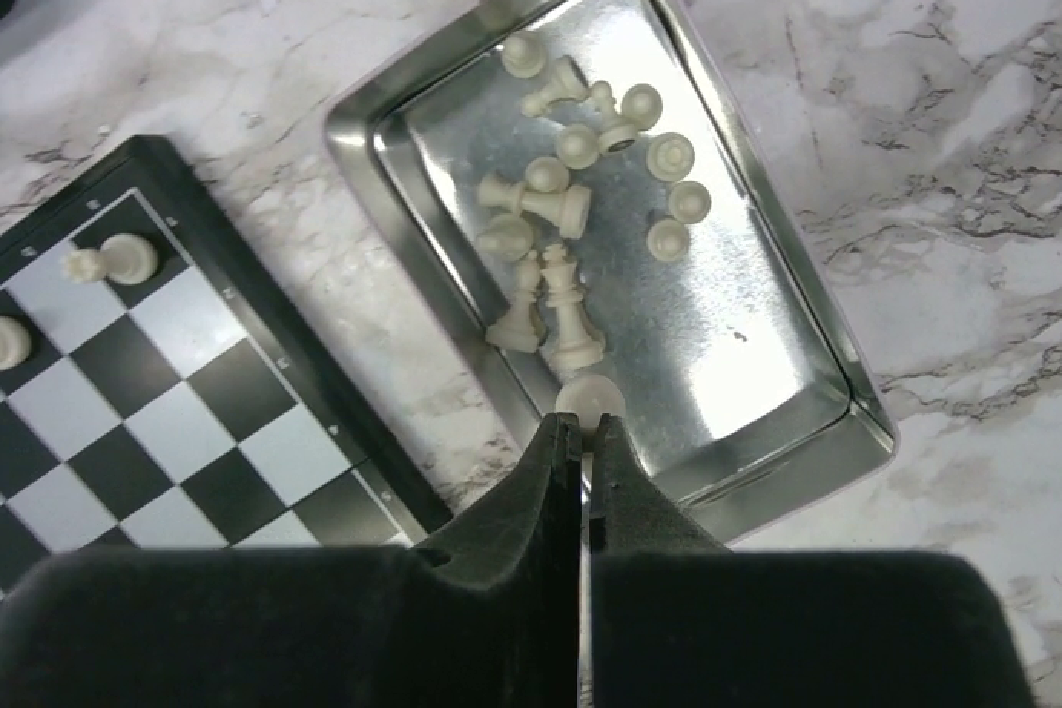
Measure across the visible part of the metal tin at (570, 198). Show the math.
Real size ≈ 22.4 cm
Edges: (470, 13), (750, 529)
Size in pixels = √((750 − 470)² + (529 − 13)²) = 587 px
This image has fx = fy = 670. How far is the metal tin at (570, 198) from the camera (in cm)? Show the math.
Distance from the camera = focal length × real size ÷ size in pixels = 670 × 22.4 ÷ 587 = 25.6 cm
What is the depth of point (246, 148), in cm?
24.9
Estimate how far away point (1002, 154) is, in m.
0.25
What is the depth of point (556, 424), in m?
0.13
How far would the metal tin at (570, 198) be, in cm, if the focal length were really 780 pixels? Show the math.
Distance from the camera = focal length × real size ÷ size in pixels = 780 × 22.4 ÷ 587 = 29.8 cm
